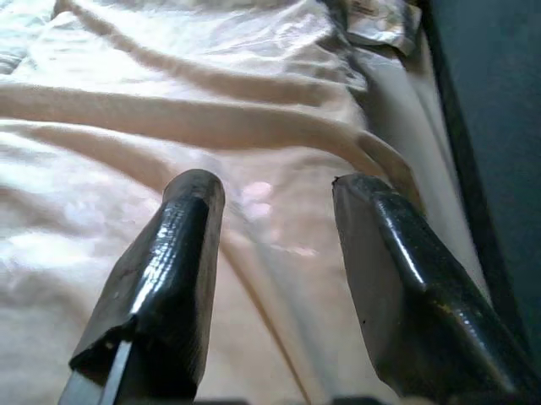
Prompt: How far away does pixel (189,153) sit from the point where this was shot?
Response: about 0.230m

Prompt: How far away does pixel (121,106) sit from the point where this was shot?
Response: about 0.259m

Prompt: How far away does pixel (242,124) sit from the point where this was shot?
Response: about 0.239m

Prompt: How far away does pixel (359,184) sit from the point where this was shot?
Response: about 0.086m

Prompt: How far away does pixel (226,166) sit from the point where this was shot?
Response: about 0.224m

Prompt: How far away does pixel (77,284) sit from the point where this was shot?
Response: about 0.173m

